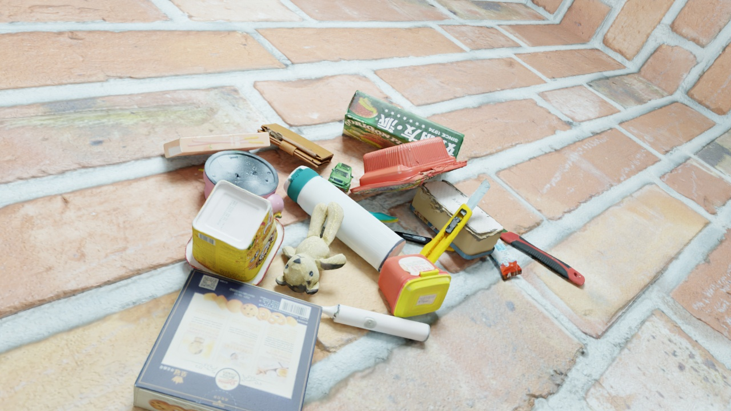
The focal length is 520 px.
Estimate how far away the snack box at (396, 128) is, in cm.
108.0
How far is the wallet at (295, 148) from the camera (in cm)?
98.5
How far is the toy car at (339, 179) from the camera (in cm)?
96.5
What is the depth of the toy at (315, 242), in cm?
78.2
